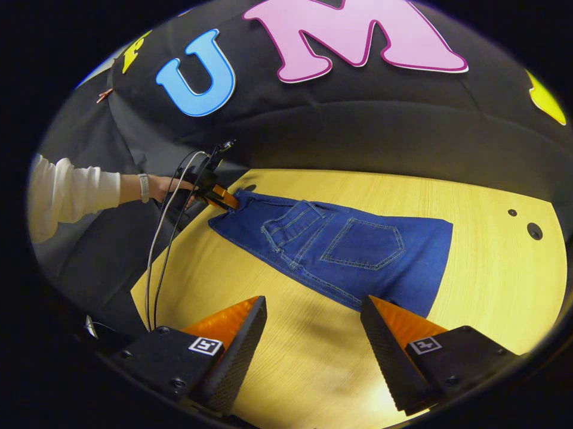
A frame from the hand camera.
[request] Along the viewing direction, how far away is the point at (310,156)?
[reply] About 52.1cm.
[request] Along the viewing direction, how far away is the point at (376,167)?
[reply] Somewhere near 43.3cm.
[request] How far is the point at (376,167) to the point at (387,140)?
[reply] ~10.1cm
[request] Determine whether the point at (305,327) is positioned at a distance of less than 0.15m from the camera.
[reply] No
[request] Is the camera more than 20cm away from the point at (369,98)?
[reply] Yes
